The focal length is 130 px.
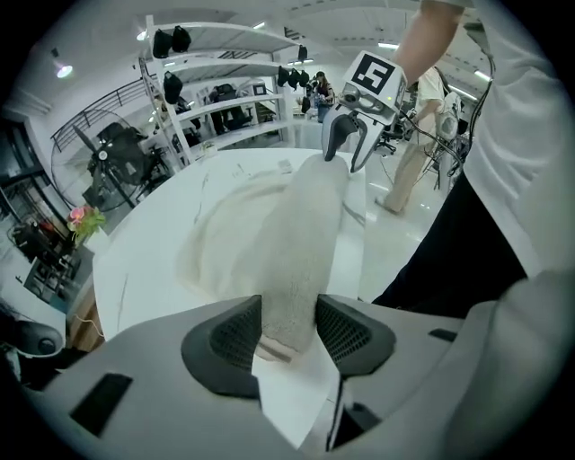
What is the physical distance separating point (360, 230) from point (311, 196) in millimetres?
88

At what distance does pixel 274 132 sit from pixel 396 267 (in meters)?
2.915

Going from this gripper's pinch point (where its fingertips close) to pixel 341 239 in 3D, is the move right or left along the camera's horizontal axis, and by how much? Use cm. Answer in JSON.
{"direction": "right", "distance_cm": 6.6}

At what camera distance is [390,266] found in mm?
892

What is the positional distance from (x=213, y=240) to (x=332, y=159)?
267 millimetres

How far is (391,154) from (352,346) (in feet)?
11.473

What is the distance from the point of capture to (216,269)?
6.46 inches

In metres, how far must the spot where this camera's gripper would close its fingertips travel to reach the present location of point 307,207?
0.103

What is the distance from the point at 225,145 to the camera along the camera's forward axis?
1171 millimetres

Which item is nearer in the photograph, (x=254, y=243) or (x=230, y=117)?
(x=254, y=243)

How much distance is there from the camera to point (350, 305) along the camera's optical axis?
8.7 centimetres

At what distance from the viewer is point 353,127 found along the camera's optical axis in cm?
21.3

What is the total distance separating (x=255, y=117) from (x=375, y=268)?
11.057 feet

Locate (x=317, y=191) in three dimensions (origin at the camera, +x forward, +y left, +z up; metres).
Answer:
(0.186, -0.042, 0.054)

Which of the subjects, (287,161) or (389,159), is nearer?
(287,161)

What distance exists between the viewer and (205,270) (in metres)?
0.165

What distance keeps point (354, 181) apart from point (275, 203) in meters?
0.177

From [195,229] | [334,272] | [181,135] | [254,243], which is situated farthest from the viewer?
[181,135]

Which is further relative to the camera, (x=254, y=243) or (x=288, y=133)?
(x=288, y=133)

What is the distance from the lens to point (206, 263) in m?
0.172

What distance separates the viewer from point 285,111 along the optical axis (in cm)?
198.3

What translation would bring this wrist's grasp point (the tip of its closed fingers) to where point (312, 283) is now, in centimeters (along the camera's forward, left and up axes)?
(1.5, -1.6, 0.1)

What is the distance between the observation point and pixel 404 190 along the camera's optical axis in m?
1.027

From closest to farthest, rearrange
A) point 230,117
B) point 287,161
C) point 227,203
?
point 227,203 → point 287,161 → point 230,117

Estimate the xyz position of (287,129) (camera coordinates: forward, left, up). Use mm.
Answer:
(2238, -4, 1903)

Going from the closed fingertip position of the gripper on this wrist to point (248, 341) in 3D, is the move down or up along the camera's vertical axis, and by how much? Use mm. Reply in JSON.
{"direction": "down", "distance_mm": 30}

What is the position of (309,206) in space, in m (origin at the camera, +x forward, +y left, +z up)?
(0.170, -0.028, 0.030)
